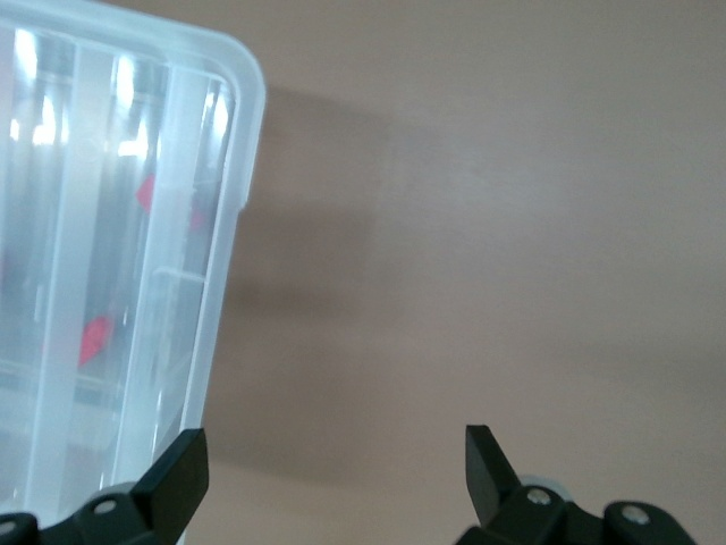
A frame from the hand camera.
What is the depth value of the point at [555, 337]?
Answer:
19.0 inches.
The point at [169, 508] is less than 9.9 inches from camera, true? (yes/no)
Answer:
Yes.
does the point at [614, 323] exceed 13 inches in distance from the camera
(yes/no)
Answer:
Yes.
